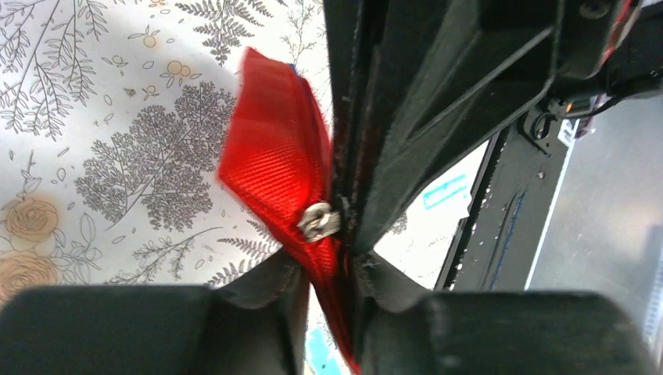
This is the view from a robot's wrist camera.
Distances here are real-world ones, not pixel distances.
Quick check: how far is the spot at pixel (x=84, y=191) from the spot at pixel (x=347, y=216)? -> 22 centimetres
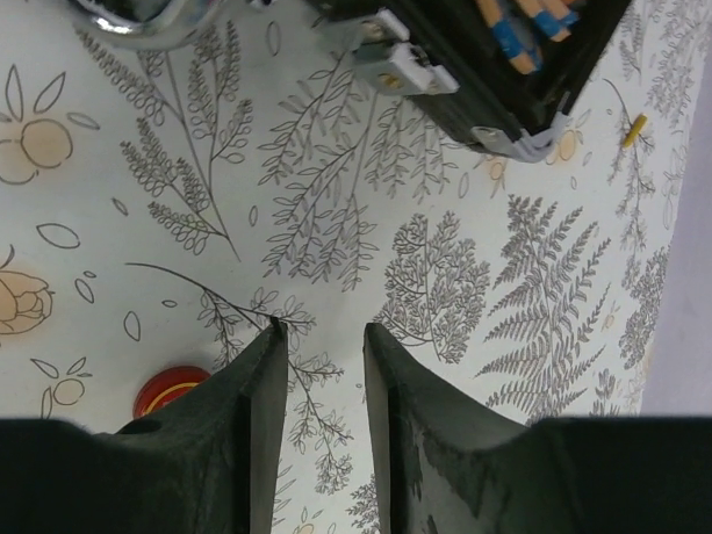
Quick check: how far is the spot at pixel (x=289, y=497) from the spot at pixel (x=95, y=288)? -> 11 centimetres
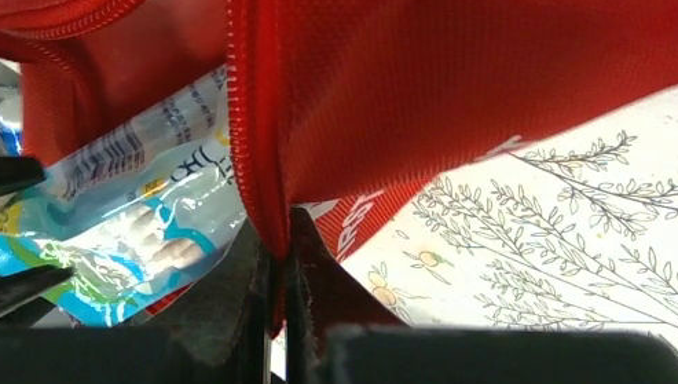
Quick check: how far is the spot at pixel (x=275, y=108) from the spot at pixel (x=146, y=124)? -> 6 centimetres
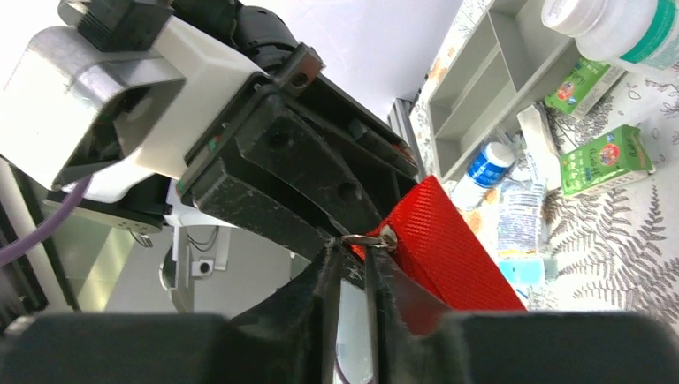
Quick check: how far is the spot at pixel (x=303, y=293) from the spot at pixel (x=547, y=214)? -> 30 centimetres
